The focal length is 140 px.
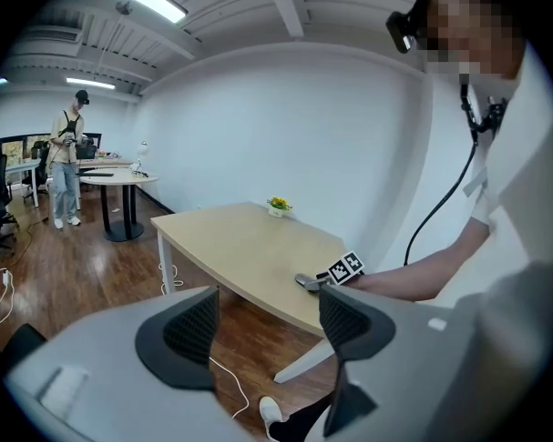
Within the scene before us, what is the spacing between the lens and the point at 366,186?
42.87 inches

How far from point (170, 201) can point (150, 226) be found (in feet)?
2.163

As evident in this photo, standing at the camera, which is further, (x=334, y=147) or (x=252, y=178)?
(x=252, y=178)

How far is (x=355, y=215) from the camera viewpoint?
3.835 ft

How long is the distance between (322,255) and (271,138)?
1202 mm

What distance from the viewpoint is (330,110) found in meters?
1.036

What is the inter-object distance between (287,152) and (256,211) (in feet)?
2.146

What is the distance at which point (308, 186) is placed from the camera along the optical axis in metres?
1.263

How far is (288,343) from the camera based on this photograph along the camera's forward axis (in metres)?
0.882

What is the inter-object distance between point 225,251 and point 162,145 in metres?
2.938

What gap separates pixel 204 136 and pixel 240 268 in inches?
76.39

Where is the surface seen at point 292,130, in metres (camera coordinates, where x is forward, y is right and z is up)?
(1.196, 0.162, 0.882)

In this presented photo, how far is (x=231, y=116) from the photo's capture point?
4.562 ft

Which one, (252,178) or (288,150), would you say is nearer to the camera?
(288,150)

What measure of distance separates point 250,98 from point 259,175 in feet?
3.111

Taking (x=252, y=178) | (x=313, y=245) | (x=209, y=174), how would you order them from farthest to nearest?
(x=209, y=174) > (x=252, y=178) > (x=313, y=245)

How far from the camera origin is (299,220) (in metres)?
1.358

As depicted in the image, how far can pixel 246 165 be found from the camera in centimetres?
144.7

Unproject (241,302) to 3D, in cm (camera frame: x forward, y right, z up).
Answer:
(115.1, -32.2, -76.7)

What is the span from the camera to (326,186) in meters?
1.205

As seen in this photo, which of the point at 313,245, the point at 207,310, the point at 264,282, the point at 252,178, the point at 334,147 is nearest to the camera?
the point at 207,310

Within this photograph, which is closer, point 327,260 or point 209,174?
point 327,260

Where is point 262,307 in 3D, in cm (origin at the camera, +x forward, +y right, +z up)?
(38.8, -4.2, -27.5)
